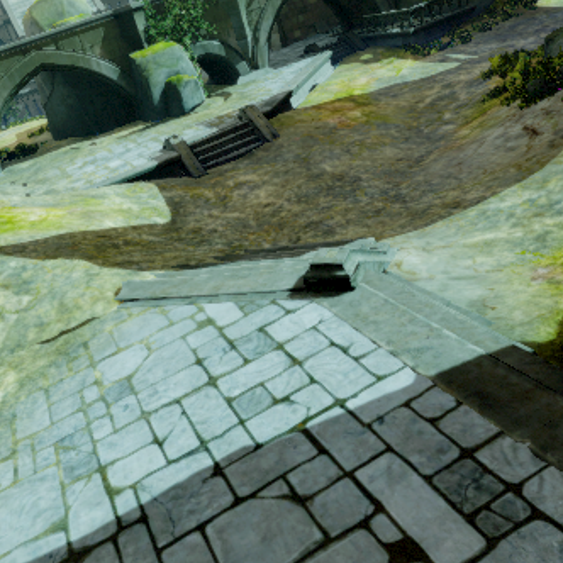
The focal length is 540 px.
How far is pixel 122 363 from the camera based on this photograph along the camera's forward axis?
7.43 metres

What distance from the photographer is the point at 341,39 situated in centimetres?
3063

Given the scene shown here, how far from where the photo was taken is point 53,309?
9.13m

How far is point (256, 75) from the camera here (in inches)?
1087

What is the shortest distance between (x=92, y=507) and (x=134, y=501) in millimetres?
464

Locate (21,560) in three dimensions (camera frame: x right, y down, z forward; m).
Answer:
(-2.46, 2.61, 4.93)

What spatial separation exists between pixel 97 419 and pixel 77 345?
6.83 feet

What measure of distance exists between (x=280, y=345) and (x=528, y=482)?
3.19m

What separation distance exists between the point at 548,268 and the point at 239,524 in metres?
5.69

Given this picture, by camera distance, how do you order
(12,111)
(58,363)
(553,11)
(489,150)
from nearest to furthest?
(58,363) < (489,150) < (553,11) < (12,111)

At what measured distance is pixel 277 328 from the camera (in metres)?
7.26

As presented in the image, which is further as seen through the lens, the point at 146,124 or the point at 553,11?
the point at 553,11

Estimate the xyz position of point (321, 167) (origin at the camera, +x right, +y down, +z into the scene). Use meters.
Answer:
(1.08, -3.30, 15.62)

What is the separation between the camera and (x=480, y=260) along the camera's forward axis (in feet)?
29.0

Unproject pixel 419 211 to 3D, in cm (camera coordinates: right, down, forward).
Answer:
(284, -150, 1170)

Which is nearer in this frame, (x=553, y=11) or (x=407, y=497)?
(x=407, y=497)

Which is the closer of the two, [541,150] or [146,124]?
[541,150]

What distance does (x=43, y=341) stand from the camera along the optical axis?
8602mm

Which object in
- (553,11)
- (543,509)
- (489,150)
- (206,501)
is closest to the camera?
(543,509)

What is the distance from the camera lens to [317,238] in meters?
11.7

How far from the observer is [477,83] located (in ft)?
66.4

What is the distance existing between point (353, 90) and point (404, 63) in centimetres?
412

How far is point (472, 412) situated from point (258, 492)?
2107 mm
